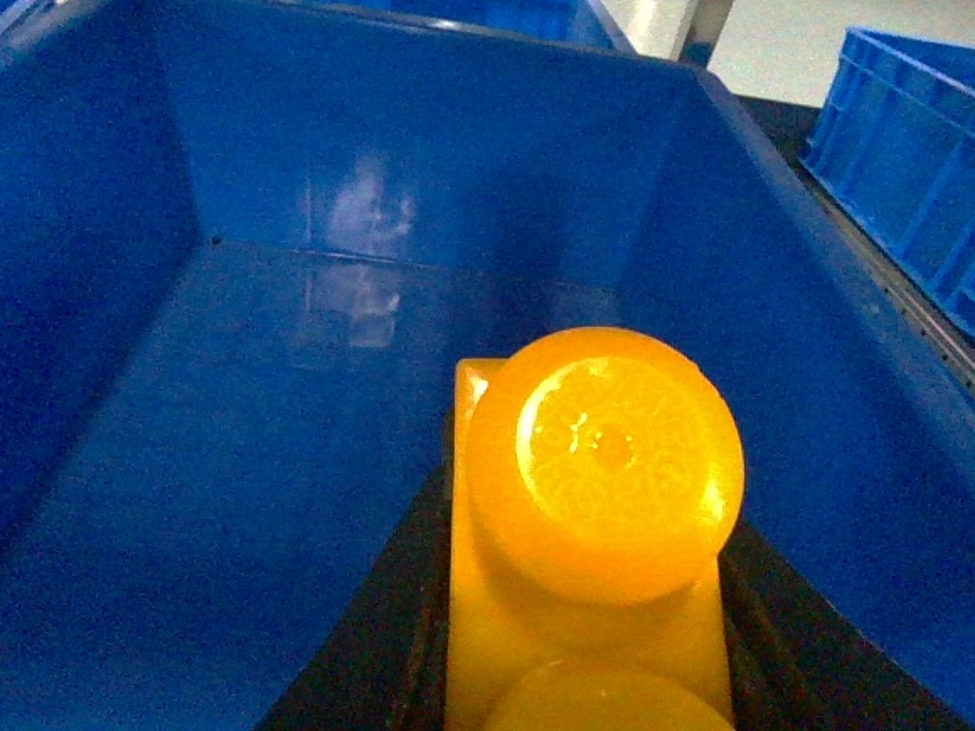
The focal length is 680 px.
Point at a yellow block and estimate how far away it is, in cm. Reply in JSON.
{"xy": [602, 470], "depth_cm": 6.6}
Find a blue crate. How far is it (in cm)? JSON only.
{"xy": [538, 5], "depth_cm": 78.7}
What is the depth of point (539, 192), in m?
0.464
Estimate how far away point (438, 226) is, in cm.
48.0
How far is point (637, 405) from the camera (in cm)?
6.9
